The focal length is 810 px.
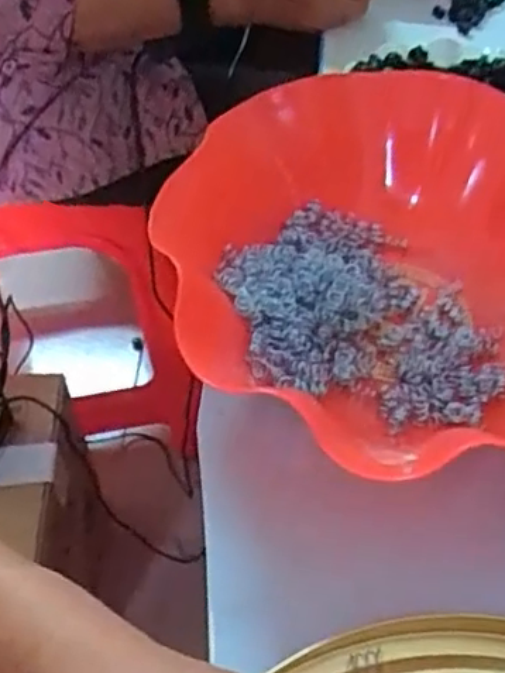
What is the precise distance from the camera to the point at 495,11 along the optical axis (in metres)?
0.736

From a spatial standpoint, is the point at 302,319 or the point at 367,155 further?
the point at 367,155

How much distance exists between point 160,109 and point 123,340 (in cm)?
59.3

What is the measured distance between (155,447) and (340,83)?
2.711 feet

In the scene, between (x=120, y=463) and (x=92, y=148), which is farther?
(x=120, y=463)

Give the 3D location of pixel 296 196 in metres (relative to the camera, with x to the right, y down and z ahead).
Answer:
(0.026, -0.079, 0.458)

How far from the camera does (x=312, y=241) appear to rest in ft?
1.342

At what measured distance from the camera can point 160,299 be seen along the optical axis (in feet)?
2.791

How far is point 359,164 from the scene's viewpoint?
1.507 feet

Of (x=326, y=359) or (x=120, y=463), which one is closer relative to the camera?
(x=326, y=359)

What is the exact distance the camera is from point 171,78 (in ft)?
2.514

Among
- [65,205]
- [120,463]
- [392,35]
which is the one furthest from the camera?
[120,463]

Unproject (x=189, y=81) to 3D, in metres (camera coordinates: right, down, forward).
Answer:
(-0.058, -0.240, 0.765)

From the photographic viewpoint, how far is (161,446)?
113.1cm

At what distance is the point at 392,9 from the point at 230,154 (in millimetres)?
373

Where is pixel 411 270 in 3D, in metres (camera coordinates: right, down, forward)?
(0.084, -0.035, 0.421)

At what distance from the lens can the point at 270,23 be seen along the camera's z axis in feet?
2.315

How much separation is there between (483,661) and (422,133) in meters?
0.278

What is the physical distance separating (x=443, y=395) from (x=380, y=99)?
0.562 feet

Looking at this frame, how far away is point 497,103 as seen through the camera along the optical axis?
0.423 metres

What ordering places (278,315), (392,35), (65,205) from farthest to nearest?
(65,205) → (392,35) → (278,315)

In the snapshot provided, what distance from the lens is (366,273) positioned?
40.2 centimetres

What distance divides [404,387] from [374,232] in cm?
9.9
